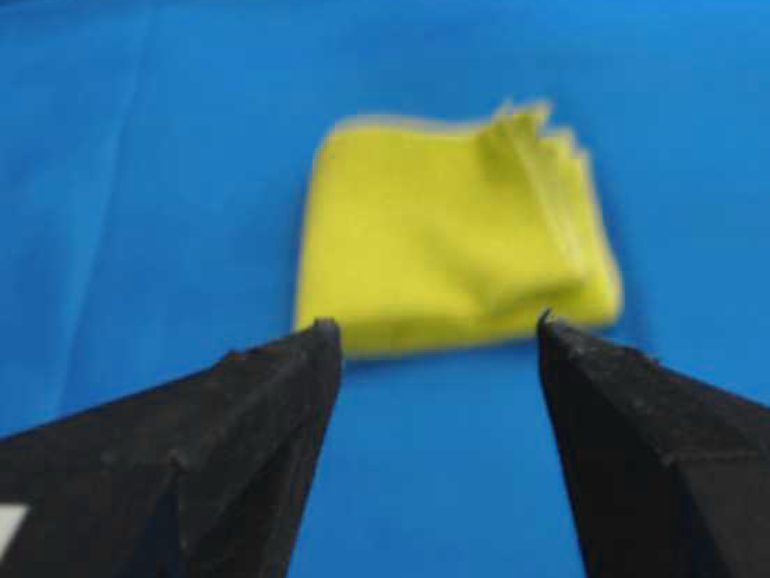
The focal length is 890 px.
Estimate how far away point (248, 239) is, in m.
0.478
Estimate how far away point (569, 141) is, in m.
0.486
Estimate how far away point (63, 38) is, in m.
0.626
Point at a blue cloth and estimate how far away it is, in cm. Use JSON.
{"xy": [726, 148], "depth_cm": 47.9}
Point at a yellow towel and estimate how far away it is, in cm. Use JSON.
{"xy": [447, 232], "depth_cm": 44.8}
